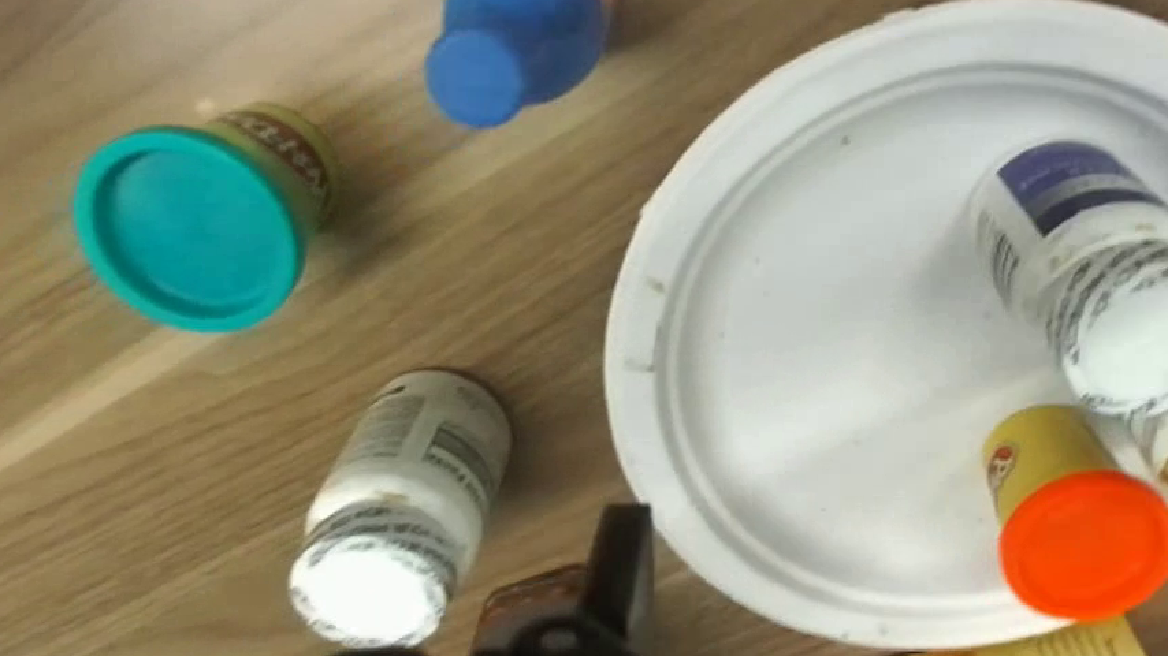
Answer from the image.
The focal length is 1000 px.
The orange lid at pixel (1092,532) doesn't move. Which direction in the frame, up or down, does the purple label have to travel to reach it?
down
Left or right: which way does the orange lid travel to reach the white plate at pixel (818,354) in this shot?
left
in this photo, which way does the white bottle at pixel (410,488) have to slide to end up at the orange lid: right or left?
right
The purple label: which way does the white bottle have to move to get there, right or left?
right
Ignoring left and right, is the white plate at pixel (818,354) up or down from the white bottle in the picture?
up
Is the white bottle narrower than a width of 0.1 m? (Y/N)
Y
